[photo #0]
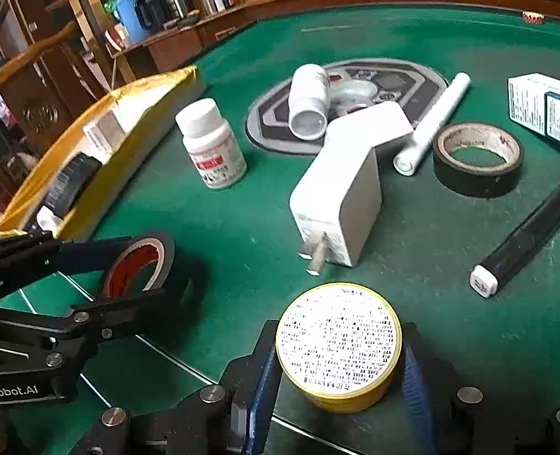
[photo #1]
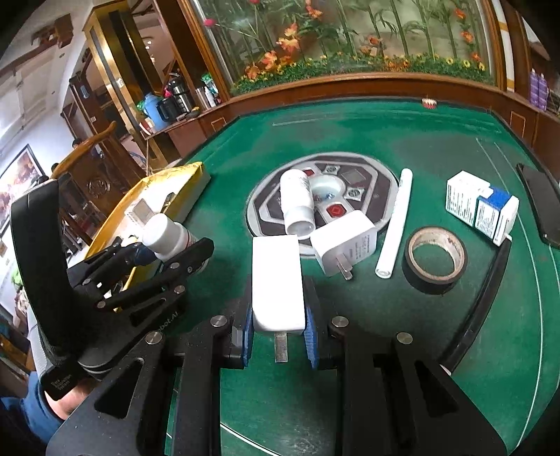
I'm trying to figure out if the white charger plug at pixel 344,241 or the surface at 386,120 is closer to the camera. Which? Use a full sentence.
Between the white charger plug at pixel 344,241 and the surface at 386,120, the lens is nearest to the white charger plug at pixel 344,241.
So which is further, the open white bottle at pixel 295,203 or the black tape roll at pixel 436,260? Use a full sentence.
Of the open white bottle at pixel 295,203 and the black tape roll at pixel 436,260, the one with the larger depth is the open white bottle.
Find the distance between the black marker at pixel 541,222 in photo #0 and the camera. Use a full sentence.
The range from the camera to the black marker at pixel 541,222 in photo #0 is 5.2in.
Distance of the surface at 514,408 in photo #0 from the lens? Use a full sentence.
The range from the camera to the surface at 514,408 in photo #0 is 3.7in.
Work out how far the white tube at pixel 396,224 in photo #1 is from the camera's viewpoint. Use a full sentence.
The white tube at pixel 396,224 in photo #1 has a depth from the camera of 6.8in.
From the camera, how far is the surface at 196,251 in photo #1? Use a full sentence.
The surface at 196,251 in photo #1 is at a depth of 6.5in.
